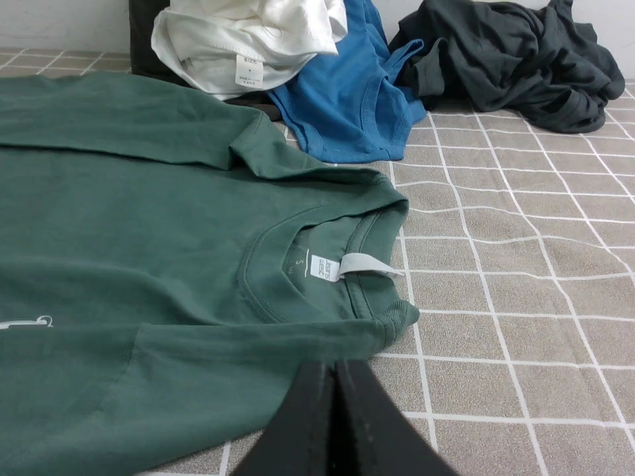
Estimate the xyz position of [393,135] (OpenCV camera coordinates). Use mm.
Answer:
(68, -92, 540)

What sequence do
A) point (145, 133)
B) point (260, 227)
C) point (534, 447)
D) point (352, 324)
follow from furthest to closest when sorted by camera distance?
point (145, 133) > point (260, 227) > point (352, 324) > point (534, 447)

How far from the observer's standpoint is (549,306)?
36.8 cm

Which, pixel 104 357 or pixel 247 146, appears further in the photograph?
pixel 247 146

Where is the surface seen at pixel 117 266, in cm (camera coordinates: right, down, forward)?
(-12.7, 1.8, 38.0)

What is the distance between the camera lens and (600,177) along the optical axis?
19.99 inches

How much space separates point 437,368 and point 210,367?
0.121 m

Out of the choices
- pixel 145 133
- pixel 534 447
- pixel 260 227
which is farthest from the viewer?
pixel 145 133

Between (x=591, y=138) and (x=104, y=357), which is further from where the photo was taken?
(x=591, y=138)

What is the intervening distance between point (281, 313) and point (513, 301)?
14.3 cm

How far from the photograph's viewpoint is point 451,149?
542 millimetres

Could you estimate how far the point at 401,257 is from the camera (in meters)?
0.404

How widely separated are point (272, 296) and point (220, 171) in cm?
16.5

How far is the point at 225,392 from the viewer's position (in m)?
0.302

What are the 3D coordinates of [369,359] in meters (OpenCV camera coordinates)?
(0.028, 0.066, 0.327)

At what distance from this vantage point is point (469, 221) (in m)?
0.444

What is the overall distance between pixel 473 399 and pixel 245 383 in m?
0.117

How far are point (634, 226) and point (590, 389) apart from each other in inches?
7.22

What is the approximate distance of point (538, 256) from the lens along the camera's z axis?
1.350 feet

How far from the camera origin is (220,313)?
1.157ft

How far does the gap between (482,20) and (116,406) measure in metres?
0.489

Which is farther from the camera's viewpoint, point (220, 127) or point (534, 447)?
point (220, 127)

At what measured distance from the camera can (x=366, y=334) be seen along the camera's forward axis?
324mm
